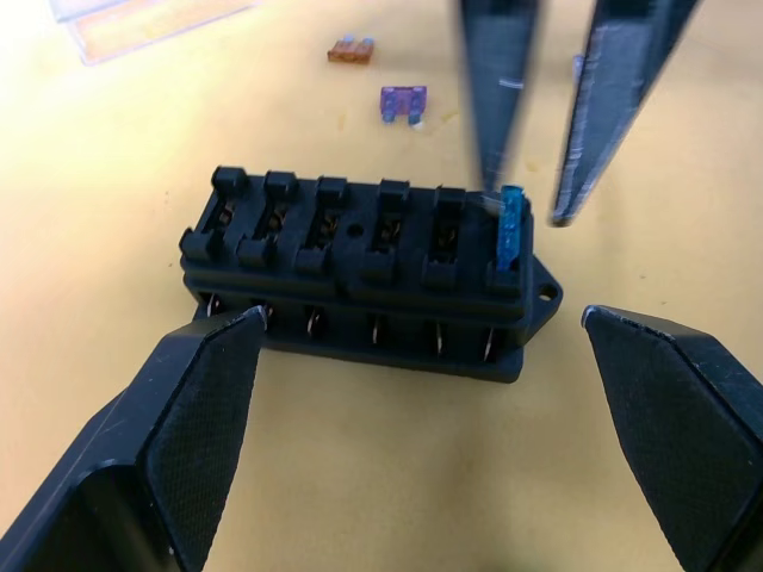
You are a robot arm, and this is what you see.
**closest to cam between the blue fuse at column 509, row 230 and the purple fuse at column 403, row 103?**
The blue fuse.

**closest to cam between the orange fuse at column 348, row 50 and the fuse box at column 358, row 280?**
The fuse box.

**Would you mind estimating how wide the purple fuse at column 403, row 103 is?**
1.2 centimetres

**Need to know how long the purple fuse at column 403, row 103 is before moving on.**
I make the purple fuse at column 403, row 103 about 1.9 centimetres.

